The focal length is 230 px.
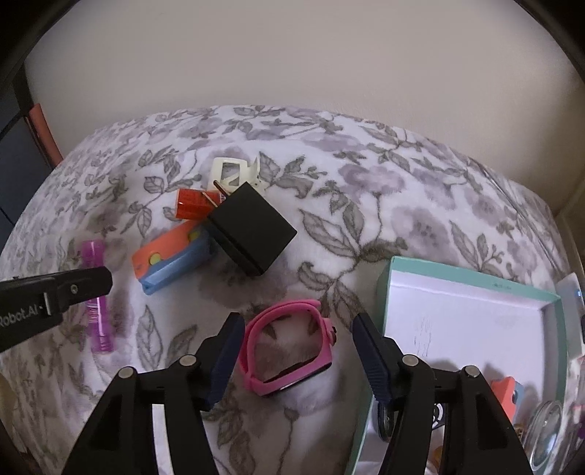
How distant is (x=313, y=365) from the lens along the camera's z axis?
111 mm

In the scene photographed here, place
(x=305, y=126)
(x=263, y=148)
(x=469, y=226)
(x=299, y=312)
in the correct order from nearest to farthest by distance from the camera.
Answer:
1. (x=299, y=312)
2. (x=469, y=226)
3. (x=263, y=148)
4. (x=305, y=126)

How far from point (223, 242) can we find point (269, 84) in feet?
1.057

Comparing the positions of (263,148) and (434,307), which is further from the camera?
(263,148)

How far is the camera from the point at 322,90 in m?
0.284

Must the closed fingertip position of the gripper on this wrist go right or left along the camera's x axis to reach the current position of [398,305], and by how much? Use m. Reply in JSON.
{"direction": "right", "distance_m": 0.069}

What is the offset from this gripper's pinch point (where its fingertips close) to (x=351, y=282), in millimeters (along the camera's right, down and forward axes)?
(38, -19, 26)

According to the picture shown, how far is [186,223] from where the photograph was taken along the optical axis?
16.1 centimetres

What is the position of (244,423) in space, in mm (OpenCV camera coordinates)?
(-32, 101, 107)

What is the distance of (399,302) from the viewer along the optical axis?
144 millimetres

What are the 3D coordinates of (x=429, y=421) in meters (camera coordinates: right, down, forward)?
(0.037, 0.045, 0.041)

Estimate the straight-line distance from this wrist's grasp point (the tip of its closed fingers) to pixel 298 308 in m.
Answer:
0.009

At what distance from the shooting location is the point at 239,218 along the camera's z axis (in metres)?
0.133

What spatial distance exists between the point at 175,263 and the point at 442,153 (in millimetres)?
347

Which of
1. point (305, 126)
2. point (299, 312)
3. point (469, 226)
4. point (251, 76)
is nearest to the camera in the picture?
point (299, 312)

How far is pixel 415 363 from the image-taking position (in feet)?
0.218

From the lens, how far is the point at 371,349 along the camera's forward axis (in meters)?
0.081

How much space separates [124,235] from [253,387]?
0.637ft

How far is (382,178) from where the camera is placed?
21.2 cm

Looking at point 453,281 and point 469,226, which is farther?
point 469,226

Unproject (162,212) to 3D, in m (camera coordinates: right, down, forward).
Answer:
(-0.134, -0.046, 0.195)

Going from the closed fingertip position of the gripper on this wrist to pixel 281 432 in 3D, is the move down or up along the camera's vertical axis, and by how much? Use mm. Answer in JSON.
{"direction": "down", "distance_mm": 68}

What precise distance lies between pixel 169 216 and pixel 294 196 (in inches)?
4.84

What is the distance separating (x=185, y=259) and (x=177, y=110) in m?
0.413

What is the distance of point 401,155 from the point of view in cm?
23.6

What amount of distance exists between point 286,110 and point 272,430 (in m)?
0.386
